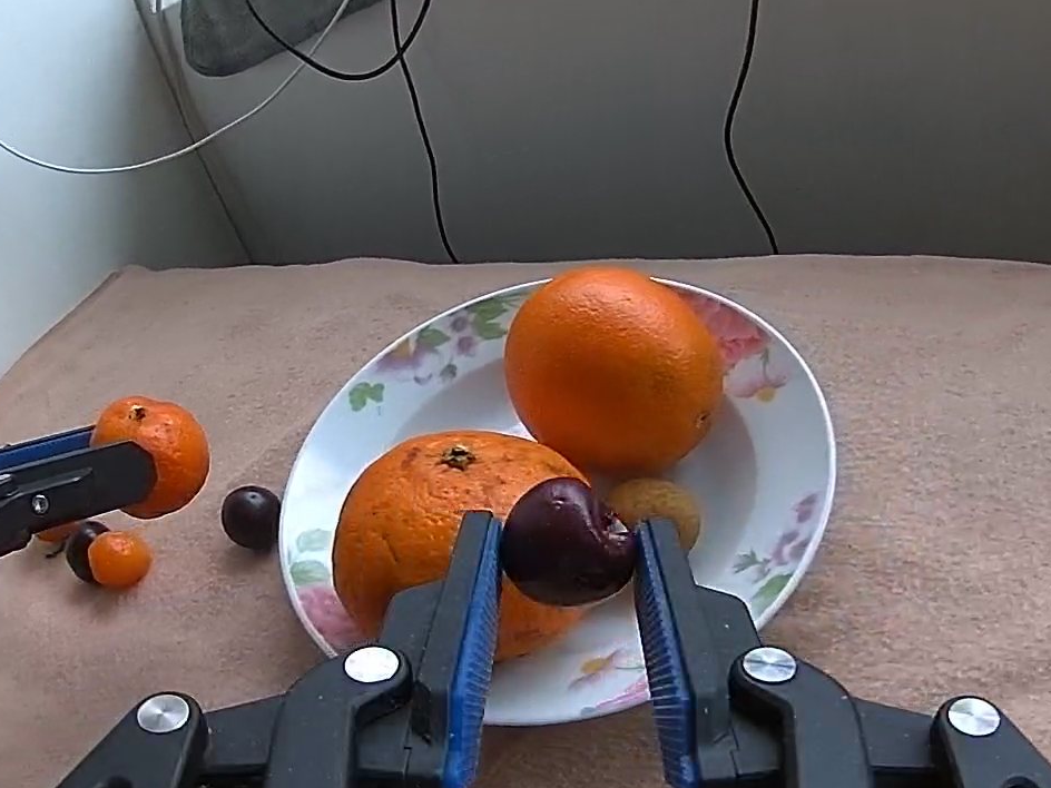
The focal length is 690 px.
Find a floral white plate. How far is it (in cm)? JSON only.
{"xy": [763, 469], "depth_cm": 20.3}
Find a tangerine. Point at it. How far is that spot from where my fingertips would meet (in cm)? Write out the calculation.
Where the fingertips would meet: at (565, 550), depth ≈ 12.9 cm
Tangerine: at (614, 368), depth ≈ 19.6 cm
Ahead = object depth - fingertip depth = 19.6 - 12.9 = 6.7 cm
Right of the fingertips ≈ 1.4 cm
Down from the fingertips ≈ -3.4 cm
Distance = sqrt(ahead^2 + right^2 + down^2) = sqrt(6.7^2 + 1.4^2 + (-3.4)^2) = 7.6 cm
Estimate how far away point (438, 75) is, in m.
0.45
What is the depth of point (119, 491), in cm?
16.5
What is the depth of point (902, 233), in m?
0.42
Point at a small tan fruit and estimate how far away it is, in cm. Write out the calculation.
Position in the image: (639, 500)
Edges: (614, 488), (700, 524)
Size in pixels = sqrt((700 - 614)^2 + (524 - 488)^2) = 93 px
Physical size ≈ 2.8 cm
Depth = focal length * physical size / size in pixels = 690 * 2.8 / 93 = 20.8 cm
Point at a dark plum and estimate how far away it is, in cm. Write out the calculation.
Position in the image: (565, 550)
Edges: (519, 500), (608, 595)
Size in pixels = sqrt((608 - 519)^2 + (595 - 500)^2) = 130 px
Physical size ≈ 2.2 cm
Depth = focal length * physical size / size in pixels = 690 * 2.2 / 130 = 11.7 cm
